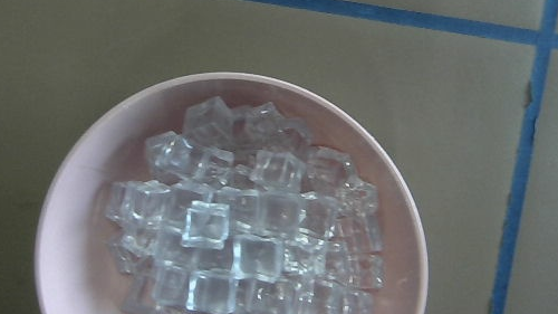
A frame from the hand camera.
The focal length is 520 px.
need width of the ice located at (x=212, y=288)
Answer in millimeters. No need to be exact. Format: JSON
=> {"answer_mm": 28}
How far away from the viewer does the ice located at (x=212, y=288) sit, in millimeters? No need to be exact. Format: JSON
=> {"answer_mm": 294}
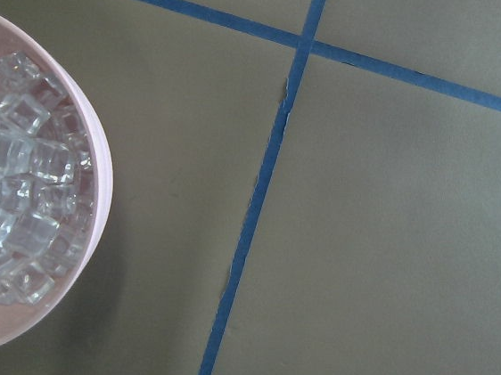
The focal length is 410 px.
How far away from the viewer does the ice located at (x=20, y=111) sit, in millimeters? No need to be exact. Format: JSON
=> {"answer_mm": 263}
